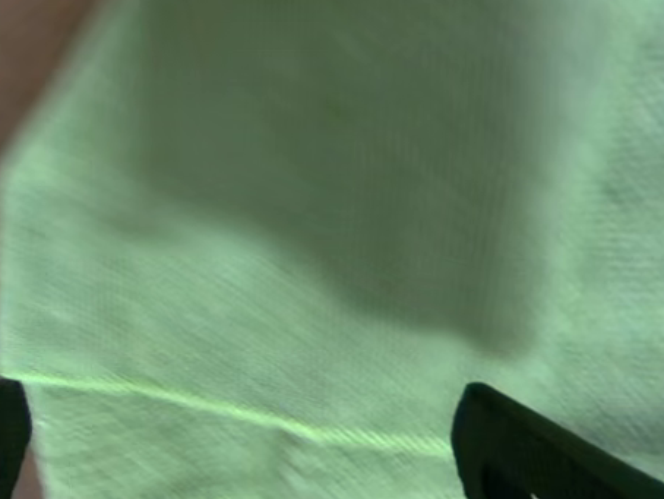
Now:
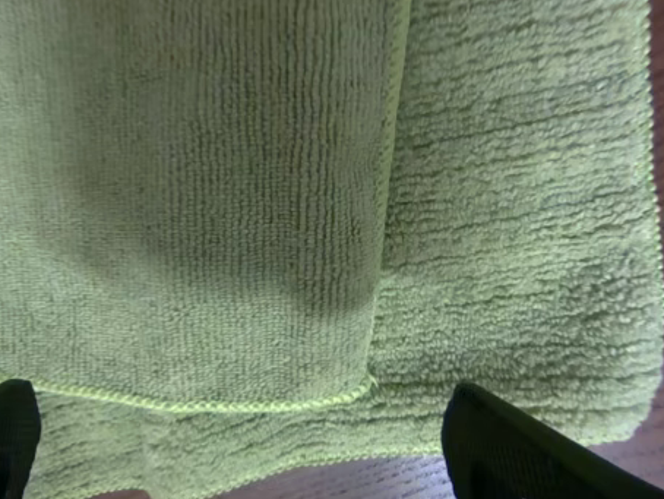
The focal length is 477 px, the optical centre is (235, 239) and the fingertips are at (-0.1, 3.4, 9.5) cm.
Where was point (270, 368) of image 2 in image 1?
[434, 405]
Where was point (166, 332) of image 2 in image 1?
[330, 358]
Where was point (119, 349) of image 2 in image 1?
[276, 370]
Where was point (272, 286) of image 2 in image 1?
[448, 321]
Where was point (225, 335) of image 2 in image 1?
[393, 367]
